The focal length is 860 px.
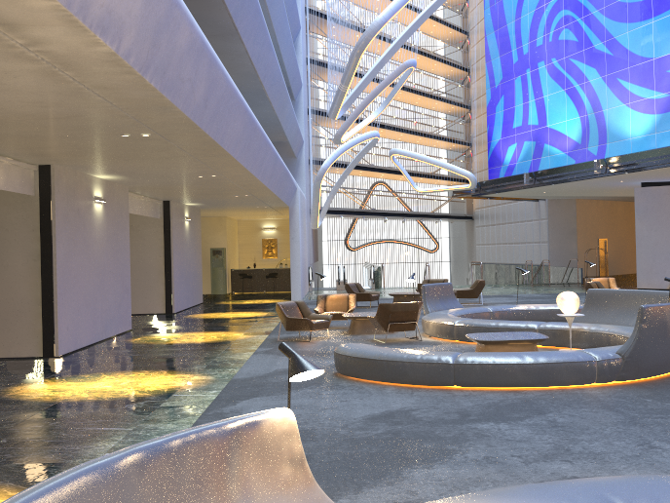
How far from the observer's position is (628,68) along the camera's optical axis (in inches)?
1206

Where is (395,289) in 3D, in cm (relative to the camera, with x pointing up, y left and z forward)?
(-169, -276, 3896)

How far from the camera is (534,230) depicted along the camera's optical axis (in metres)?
47.9

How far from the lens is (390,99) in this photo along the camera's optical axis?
102ft

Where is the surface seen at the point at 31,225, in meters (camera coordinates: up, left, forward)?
(0.46, 5.40, 15.53)

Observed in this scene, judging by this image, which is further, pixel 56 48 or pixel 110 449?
pixel 110 449

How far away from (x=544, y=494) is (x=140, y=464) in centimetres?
225

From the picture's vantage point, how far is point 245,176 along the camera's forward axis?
19.1m

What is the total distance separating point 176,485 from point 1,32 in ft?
14.3

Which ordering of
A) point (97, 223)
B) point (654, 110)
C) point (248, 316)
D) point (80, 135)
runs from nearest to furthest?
point (80, 135) < point (97, 223) < point (248, 316) < point (654, 110)

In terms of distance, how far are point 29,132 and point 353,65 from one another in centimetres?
1408

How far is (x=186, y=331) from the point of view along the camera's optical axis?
20001 millimetres

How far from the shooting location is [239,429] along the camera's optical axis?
400cm

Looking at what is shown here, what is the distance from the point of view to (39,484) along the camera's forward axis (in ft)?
9.70

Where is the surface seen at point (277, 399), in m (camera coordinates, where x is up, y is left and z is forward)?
(-1.77, 0.69, 10.38)

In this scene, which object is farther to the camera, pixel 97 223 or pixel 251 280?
pixel 251 280

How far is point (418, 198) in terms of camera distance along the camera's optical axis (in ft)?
176

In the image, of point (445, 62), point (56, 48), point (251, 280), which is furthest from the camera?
point (445, 62)

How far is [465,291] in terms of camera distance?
2643 centimetres

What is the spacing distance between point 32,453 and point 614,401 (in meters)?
6.10

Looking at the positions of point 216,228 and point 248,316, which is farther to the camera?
point 216,228

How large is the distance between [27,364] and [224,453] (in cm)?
1184

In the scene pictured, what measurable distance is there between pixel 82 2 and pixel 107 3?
1.56 feet
